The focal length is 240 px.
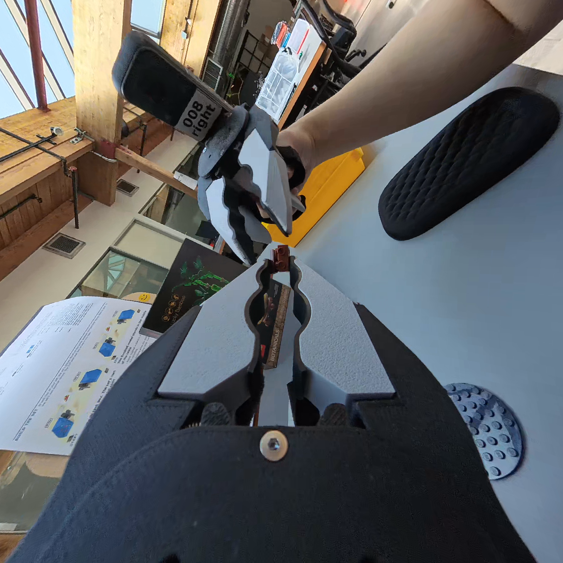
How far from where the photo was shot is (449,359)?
0.218m

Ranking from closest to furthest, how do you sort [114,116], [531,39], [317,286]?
[317,286], [531,39], [114,116]

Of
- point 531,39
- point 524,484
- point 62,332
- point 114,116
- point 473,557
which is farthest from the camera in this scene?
point 114,116

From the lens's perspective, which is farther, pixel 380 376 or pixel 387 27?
pixel 387 27

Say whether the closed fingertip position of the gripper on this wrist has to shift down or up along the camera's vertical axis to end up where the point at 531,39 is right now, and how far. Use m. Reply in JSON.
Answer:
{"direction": "up", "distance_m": 0.216}

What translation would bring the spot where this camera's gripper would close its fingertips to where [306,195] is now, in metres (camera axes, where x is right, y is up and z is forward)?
(0.057, 0.181, 0.382)

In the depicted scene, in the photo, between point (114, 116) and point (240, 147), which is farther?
point (114, 116)

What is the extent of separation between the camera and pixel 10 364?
456mm

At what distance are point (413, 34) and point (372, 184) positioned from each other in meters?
0.219

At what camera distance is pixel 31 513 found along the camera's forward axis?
267.8 centimetres

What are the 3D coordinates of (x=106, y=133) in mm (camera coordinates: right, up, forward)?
(-2922, 2475, 3952)

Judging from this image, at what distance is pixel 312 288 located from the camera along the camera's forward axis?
0.346 feet

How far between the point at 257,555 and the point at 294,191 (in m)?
0.228

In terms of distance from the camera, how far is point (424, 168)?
0.316 meters

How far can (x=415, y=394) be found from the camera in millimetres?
64

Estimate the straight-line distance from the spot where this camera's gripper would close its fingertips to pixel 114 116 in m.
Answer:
5.203

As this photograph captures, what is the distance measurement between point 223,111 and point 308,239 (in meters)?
0.399

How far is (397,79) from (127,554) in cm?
36.6

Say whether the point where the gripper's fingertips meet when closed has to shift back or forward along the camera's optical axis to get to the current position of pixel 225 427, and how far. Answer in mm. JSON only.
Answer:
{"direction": "back", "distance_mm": 99}

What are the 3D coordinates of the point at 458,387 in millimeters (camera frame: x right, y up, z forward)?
(151, -90, 201)

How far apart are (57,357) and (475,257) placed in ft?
2.184

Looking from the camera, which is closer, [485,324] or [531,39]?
[485,324]

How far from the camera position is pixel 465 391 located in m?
0.194

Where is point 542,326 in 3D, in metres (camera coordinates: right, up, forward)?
(0.191, -0.033, 0.173)

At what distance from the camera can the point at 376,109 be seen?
26.6 centimetres

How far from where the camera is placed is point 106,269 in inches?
169.28

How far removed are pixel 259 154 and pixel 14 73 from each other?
5.972 metres
